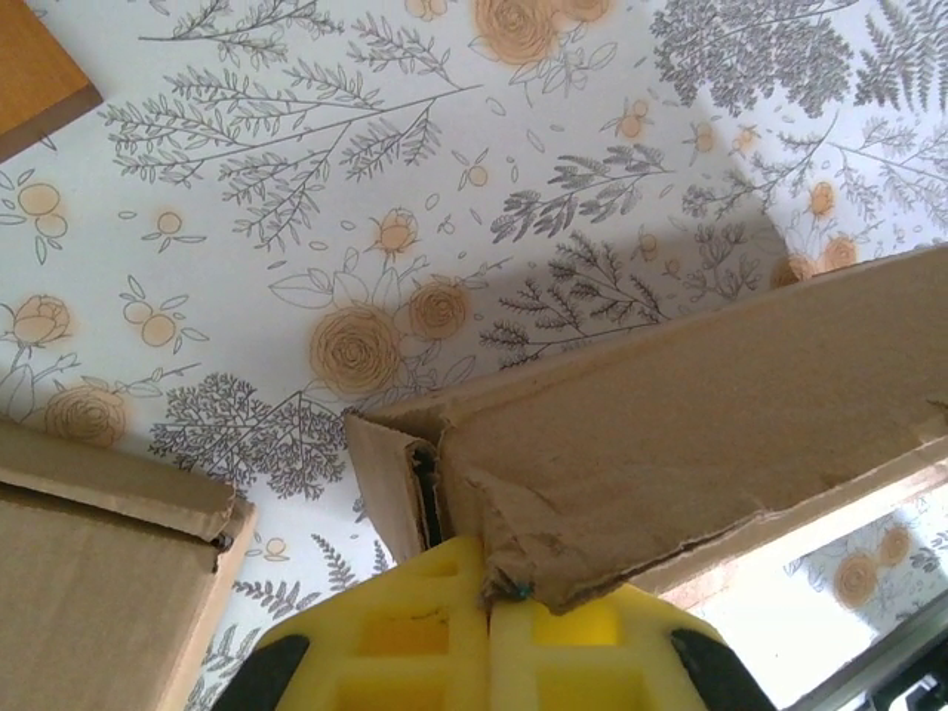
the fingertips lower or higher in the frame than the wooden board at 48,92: lower
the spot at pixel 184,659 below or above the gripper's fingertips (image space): below
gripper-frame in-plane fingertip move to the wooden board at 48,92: 149 mm to the left / 68 mm up
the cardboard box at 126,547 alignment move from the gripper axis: 112 mm to the left / 60 mm down
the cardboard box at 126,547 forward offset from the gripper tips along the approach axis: 65 mm
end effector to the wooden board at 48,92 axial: 144 mm
